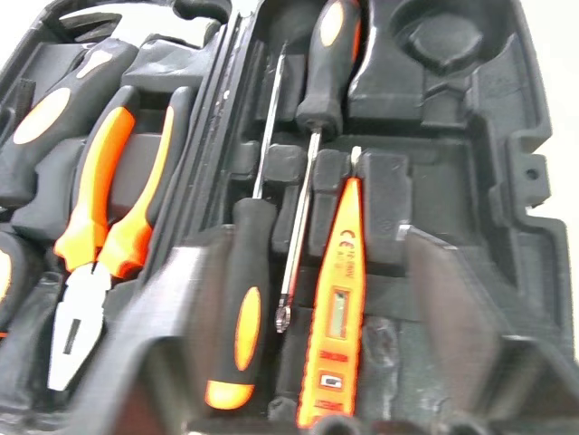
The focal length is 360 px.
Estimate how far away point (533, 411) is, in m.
0.073
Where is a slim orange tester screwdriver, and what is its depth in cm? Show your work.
Pixel: (330, 375)
Opposite edges: (315, 300), (363, 307)
Size in the image = √((363 − 315)² + (307 − 300)²) = 49 px
Physical size ≈ 1.8 cm
Depth = focal length × physical size ÷ size in the image = 360 × 1.8 ÷ 49 = 13.2 cm
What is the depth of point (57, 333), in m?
0.143
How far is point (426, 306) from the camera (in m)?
0.128
